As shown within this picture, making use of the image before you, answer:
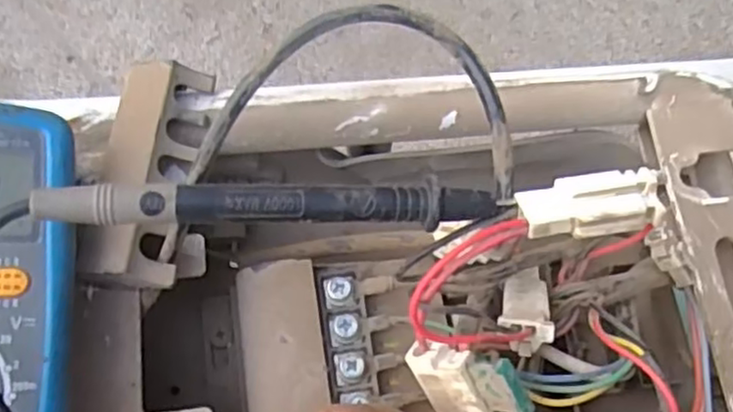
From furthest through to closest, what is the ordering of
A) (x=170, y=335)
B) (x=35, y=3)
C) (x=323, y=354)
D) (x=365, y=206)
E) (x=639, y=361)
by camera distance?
(x=35, y=3)
(x=170, y=335)
(x=323, y=354)
(x=639, y=361)
(x=365, y=206)

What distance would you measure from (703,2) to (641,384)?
645 millimetres

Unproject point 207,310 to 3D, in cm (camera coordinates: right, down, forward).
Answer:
(-6.1, 4.0, 26.2)

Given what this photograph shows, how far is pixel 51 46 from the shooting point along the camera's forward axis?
0.75m

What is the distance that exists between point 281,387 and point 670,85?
0.17m

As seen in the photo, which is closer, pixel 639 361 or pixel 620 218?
pixel 620 218

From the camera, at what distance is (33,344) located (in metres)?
0.17

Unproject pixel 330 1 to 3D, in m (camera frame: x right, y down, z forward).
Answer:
(-0.040, -0.229, 0.766)

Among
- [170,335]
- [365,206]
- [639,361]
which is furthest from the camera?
[170,335]

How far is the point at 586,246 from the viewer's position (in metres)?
0.21

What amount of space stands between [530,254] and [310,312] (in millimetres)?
74

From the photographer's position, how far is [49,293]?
0.18 m

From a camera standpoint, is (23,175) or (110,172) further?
(110,172)

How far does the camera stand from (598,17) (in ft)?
2.52

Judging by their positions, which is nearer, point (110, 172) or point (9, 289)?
point (9, 289)

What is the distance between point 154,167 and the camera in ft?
0.69

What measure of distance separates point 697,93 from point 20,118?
0.22 m

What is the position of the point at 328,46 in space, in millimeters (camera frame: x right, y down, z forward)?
(-42, -175, 756)

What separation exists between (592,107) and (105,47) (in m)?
0.64

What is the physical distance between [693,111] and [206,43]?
0.60 meters

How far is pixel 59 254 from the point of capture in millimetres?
183

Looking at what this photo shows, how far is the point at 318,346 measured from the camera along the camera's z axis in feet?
0.74

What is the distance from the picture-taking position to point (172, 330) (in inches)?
10.17
